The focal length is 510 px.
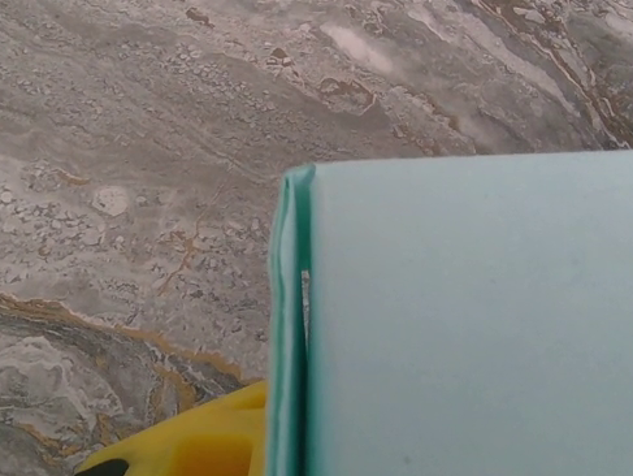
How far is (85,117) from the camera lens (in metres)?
0.162

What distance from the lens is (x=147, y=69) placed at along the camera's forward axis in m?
0.175

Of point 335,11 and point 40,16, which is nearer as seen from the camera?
point 40,16

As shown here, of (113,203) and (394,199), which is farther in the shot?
(113,203)

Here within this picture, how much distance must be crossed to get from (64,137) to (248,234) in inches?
2.61

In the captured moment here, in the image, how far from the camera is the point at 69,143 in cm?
15.8

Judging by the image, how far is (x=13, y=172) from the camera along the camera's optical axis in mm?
150

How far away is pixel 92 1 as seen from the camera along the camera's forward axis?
7.10 inches

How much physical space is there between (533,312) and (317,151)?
12.6 centimetres

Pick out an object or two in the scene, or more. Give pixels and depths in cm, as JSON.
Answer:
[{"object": "wide panel", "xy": [504, 333], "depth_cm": 6.3}]

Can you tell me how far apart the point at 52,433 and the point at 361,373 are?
0.104m

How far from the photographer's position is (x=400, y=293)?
66 millimetres

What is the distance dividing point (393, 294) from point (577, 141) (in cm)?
18.7

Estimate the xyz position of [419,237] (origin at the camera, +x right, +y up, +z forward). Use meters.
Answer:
(0.014, 0.000, 0.070)

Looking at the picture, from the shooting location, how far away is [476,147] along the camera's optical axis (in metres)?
0.200

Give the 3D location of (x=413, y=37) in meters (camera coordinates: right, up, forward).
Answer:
(0.042, 0.086, 0.215)

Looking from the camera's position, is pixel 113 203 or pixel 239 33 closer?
pixel 113 203

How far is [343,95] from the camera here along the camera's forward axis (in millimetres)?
193
